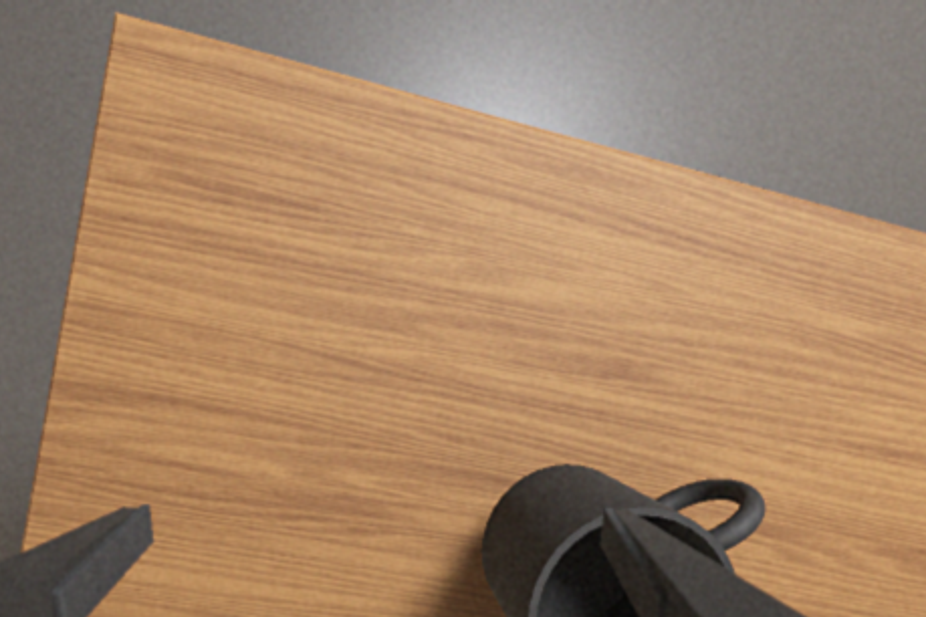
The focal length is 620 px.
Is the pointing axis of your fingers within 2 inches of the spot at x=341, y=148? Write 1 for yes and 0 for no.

0

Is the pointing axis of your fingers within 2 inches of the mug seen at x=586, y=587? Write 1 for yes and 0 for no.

0

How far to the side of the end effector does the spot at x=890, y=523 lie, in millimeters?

259 millimeters right

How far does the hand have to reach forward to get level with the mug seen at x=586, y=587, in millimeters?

~161 millimeters

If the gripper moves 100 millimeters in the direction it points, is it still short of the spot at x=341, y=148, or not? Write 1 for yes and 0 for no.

1

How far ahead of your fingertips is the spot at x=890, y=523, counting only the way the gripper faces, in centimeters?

~19.2 centimeters

